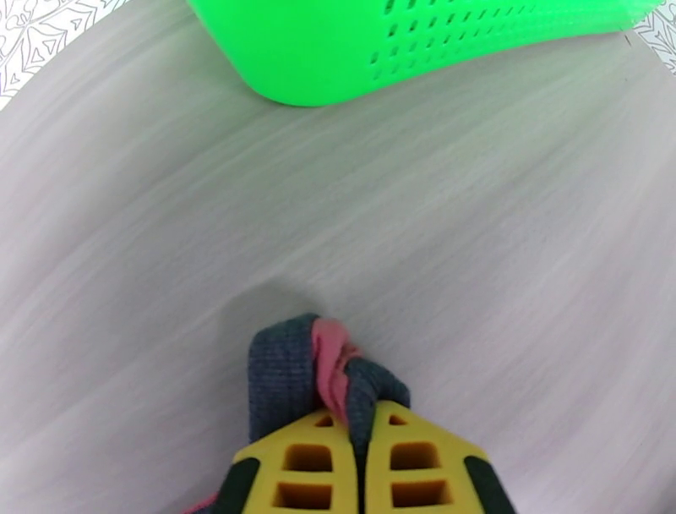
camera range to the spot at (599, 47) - 6.5 inches
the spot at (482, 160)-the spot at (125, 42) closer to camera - the spot at (482, 160)
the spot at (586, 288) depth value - 4.3 inches
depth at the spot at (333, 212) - 4.5 inches
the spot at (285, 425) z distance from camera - 3.1 inches
